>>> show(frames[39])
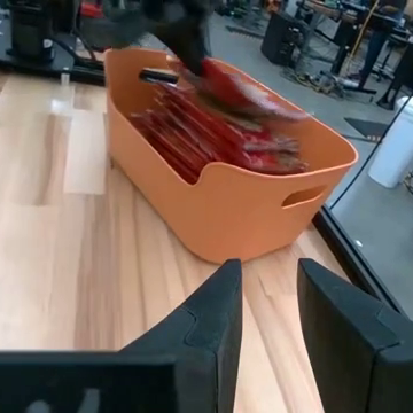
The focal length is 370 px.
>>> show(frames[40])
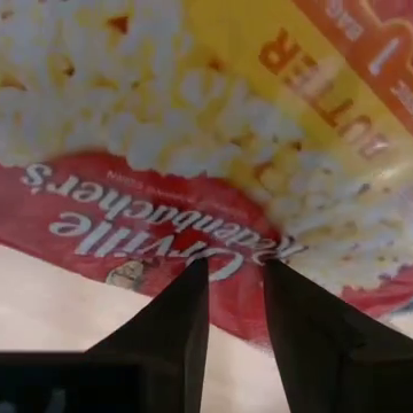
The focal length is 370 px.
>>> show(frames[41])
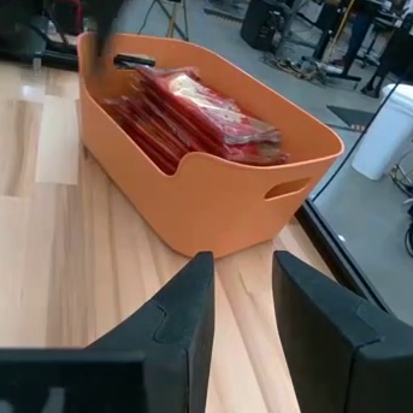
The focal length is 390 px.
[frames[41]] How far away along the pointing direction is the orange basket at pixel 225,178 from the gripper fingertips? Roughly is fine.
about 192 millimeters
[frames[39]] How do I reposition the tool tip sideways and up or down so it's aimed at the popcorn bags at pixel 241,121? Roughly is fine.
left 7 millimeters, up 4 millimeters
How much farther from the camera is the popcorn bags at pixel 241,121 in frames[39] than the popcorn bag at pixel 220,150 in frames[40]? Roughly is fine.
310 millimeters
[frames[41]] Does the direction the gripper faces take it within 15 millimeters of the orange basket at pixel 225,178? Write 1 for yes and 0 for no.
0
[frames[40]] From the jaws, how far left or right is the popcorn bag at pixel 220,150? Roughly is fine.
left 7 millimeters
